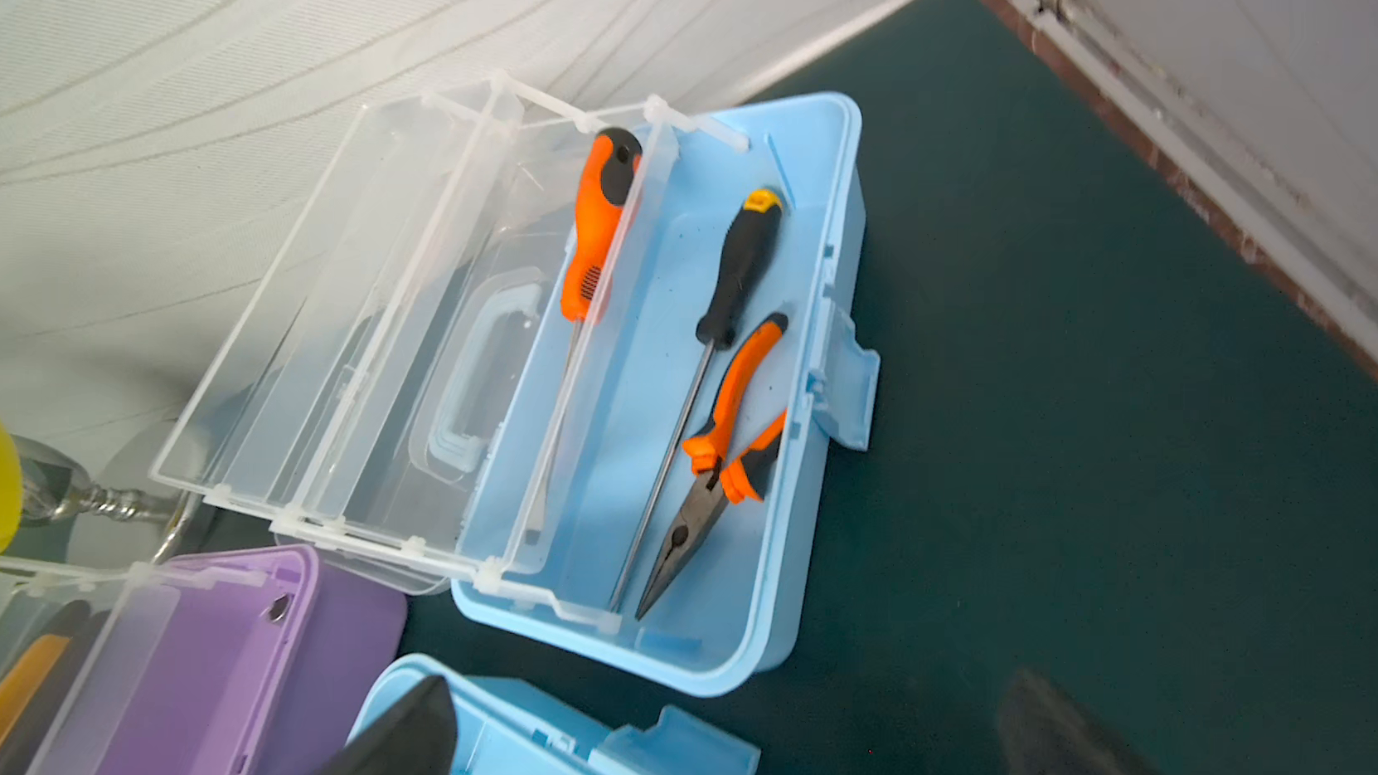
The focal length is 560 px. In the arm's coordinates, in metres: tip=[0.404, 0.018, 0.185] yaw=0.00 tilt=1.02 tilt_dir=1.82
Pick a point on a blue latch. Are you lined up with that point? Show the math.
Blue latch: pixel (841, 380)
Going straight down, the gripper lands at: (861, 730)
Offset right in the image ≈ 0.012 m, after correcting for the viewing angle (in raw pixels, the point is left of the landing spot)
Offset up in the image ≈ 0.136 m
Image right, in the arm's axes = (cos(yaw), sin(yaw)) = (cos(0.00), sin(0.00)) = (1.000, 0.000)
Image up, in the arm's axes = (-sin(yaw), cos(yaw)) = (0.000, 1.000)
Move = offset right * image right + offset up * image up = 0.012 * (1.000, 0.000) + 0.136 * (0.000, 1.000) = (0.012, 0.136) m
New position = tip + move = (0.404, 0.018) + (0.012, 0.136) = (0.416, 0.154) m
Distance to move = sqrt(0.012^2 + 0.136^2) = 0.137 m
Lined up (within 0.02 m)? 0.137 >= 0.02, so no
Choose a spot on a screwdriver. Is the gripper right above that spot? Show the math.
Screwdriver: pixel (752, 231)
Going straight down, the gripper lands at: (861, 730)
Offset right in the image ≈ -0.028 m
Offset up in the image ≈ 0.233 m
Image right, in the arm's axes = (cos(yaw), sin(yaw)) = (cos(0.00), sin(0.00)) = (1.000, 0.000)
Image up, in the arm's axes = (-sin(yaw), cos(yaw)) = (0.000, 1.000)
Move = offset right * image right + offset up * image up = -0.028 * (1.000, 0.000) + 0.233 * (0.000, 1.000) = (-0.028, 0.233) m
New position = tip + move = (0.404, 0.018) + (-0.028, 0.233) = (0.376, 0.251) m
Distance to move = sqrt((-0.028)^2 + 0.233^2) = 0.235 m
Lined up (within 0.02 m)? 0.235 >= 0.02, so no
